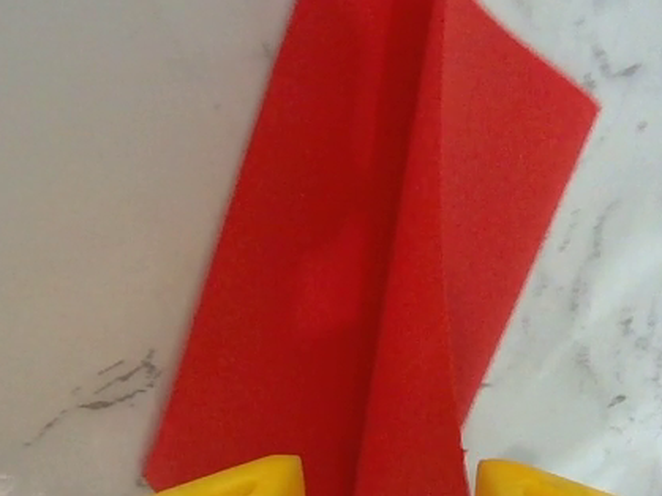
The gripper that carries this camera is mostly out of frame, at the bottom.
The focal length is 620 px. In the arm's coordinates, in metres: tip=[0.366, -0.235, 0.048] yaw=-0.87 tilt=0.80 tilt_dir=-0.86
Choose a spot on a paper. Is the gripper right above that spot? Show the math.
Paper: pixel (484, 130)
Where the gripper would land: (255, 387)
Offset right in the image ≈ 0.063 m
Offset up in the image ≈ 0.037 m
Image right, in the arm's axes = (cos(yaw), sin(yaw)) = (cos(-0.87), sin(-0.87)) = (0.645, -0.764)
Image up, in the arm's axes = (-sin(yaw), cos(yaw)) = (0.764, 0.645)
Move = offset right · image right + offset up · image up = 0.063 · (0.645, -0.764) + 0.037 · (0.764, 0.645) = (0.069, -0.024) m
Target = tip + move = (0.366, -0.235) + (0.069, -0.024) = (0.435, -0.259) m
Distance to move = √(0.069² + (-0.024)²) = 0.073 m
Lined up (within 0.02 m)? 0.073 ≥ 0.02, so no
